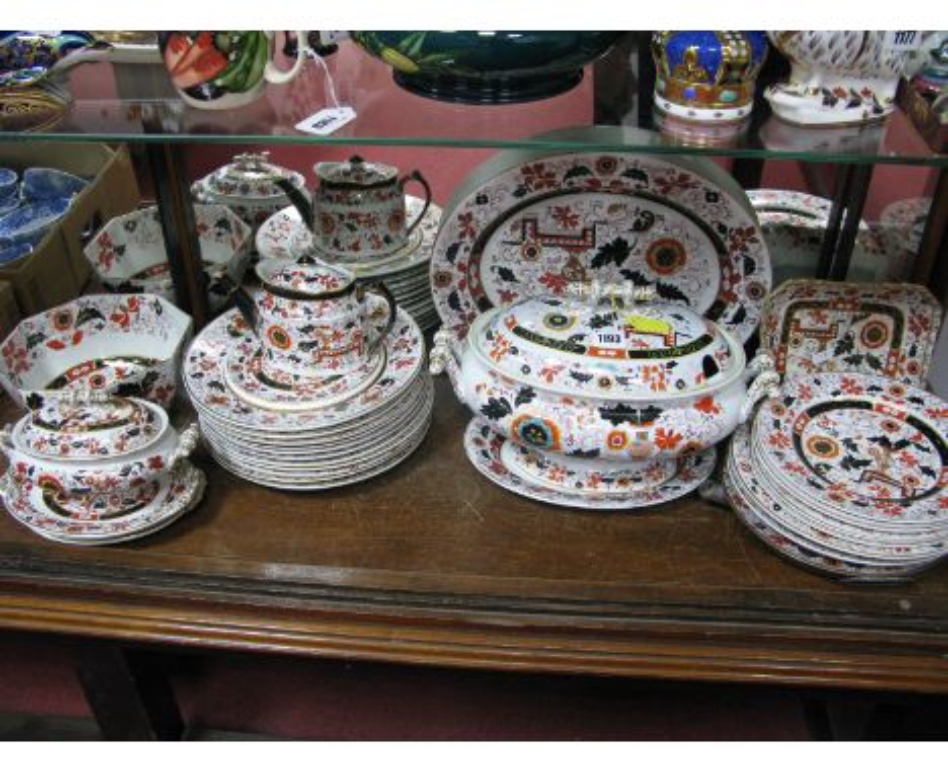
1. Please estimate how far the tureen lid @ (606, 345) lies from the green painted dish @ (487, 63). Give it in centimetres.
33 cm.
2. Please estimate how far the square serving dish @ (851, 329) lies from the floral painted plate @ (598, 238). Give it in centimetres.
33 cm.
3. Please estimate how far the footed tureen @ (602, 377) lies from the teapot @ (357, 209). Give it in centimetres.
47 cm.
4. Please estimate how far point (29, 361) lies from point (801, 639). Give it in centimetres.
100 cm.
